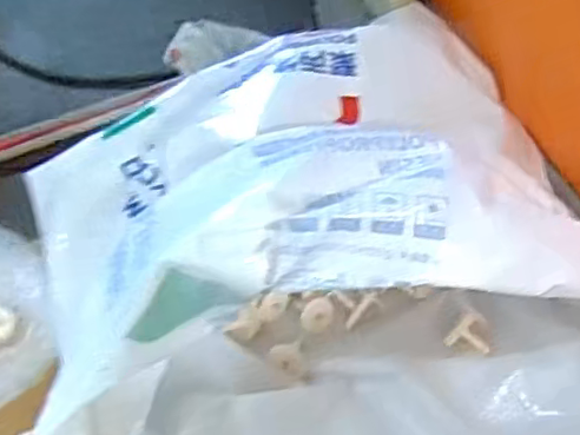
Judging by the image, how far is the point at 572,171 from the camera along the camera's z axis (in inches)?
22.33

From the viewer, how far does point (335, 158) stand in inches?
17.30

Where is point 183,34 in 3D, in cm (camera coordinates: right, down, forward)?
(-17.9, -30.4, 127.3)

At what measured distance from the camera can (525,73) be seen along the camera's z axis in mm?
583

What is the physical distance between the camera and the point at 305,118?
541 millimetres

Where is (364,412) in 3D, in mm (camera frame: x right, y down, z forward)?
(62, 159, 541)

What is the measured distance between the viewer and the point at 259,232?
0.405 meters

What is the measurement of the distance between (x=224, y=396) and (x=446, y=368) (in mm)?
184

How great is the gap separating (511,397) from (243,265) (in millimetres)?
266

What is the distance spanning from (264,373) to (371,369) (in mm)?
90

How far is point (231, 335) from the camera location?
59.3 cm

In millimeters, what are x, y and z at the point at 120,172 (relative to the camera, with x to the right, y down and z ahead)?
(-145, -34, 623)

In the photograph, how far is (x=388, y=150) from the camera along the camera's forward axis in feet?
1.454

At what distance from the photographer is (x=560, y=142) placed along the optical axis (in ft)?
1.858

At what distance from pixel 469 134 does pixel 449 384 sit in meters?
0.199

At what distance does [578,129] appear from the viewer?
0.538 meters

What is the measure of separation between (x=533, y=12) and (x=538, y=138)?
10.7 cm
